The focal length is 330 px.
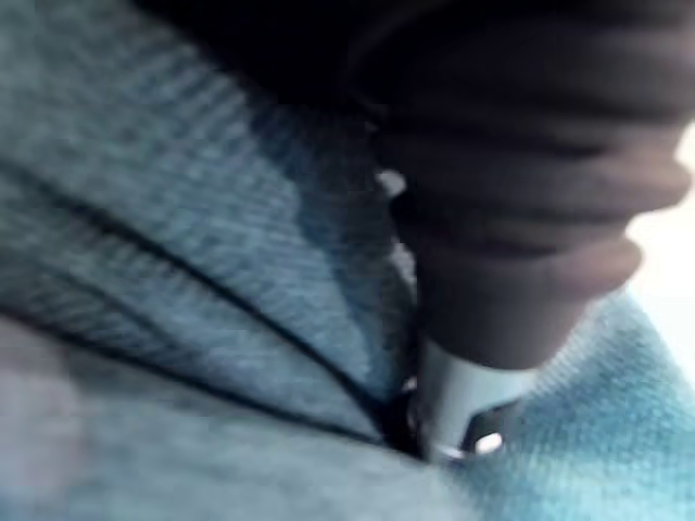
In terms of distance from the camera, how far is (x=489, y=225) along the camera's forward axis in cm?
9.8

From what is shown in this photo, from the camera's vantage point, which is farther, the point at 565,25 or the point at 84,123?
the point at 84,123

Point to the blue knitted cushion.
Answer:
[197, 217]

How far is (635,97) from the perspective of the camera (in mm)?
81

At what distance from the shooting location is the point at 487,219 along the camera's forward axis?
3.87 inches

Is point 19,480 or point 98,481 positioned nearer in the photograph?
point 19,480

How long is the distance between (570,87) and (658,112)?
2.5 cm

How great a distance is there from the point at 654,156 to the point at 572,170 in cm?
2.3

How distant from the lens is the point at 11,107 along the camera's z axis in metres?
0.106

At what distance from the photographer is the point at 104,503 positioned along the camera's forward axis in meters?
0.093

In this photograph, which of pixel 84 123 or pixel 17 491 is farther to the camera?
pixel 84 123

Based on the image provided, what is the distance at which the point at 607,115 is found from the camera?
8.4 centimetres

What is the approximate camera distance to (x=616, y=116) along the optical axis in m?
0.083

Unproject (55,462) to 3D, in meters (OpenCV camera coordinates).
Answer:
(-0.089, 0.057, 0.096)

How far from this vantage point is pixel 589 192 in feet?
0.294

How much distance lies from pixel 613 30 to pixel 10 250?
0.615 feet

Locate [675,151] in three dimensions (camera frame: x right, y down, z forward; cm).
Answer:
(9.2, -3.5, 9.4)
